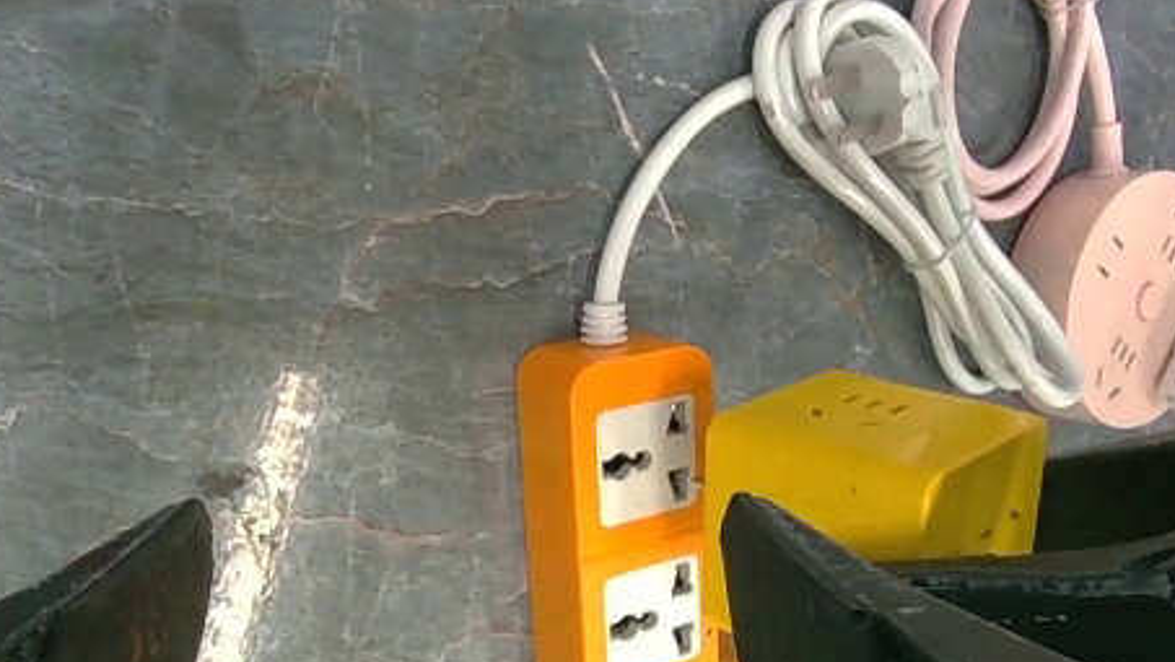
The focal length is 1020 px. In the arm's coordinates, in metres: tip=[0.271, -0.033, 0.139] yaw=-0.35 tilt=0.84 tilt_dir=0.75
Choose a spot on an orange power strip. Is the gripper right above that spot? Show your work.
Orange power strip: pixel (613, 421)
Where the gripper would land: (245, 391)
Error right in the image ≈ 0.095 m
Error up in the image ≈ -0.011 m
Image right, in the arm's axes = (cos(yaw), sin(yaw)) = (cos(-0.35), sin(-0.35)) = (0.939, -0.343)
Image up, in the arm's axes = (-sin(yaw), cos(yaw)) = (0.343, 0.939)
Move = error right * image right + error up * image up = 0.095 * (0.939, -0.343) + (-0.011) * (0.343, 0.939) = (0.085, -0.043) m
Target = tip + move = (0.271, -0.033) + (0.085, -0.043) = (0.356, -0.076) m
Length of the move = sqrt(0.085^2 + (-0.043)^2) = 0.095 m
Lined up (within 0.02 m)? 0.095 >= 0.02, so no
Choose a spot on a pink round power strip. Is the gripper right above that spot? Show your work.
Pink round power strip: pixel (1121, 253)
Where the gripper would land: (245, 391)
Error right in the image ≈ 0.324 m
Error up in the image ≈ 0.032 m
Image right, in the arm's axes = (cos(yaw), sin(yaw)) = (cos(-0.35), sin(-0.35)) = (0.939, -0.343)
Image up, in the arm's axes = (-sin(yaw), cos(yaw)) = (0.343, 0.939)
Move = error right * image right + error up * image up = 0.324 * (0.939, -0.343) + 0.032 * (0.343, 0.939) = (0.315, -0.081) m
Target = tip + move = (0.271, -0.033) + (0.315, -0.081) = (0.586, -0.114) m
Length of the move = sqrt(0.315^2 + (-0.081)^2) = 0.325 m
Lined up (within 0.02 m)? 0.325 >= 0.02, so no
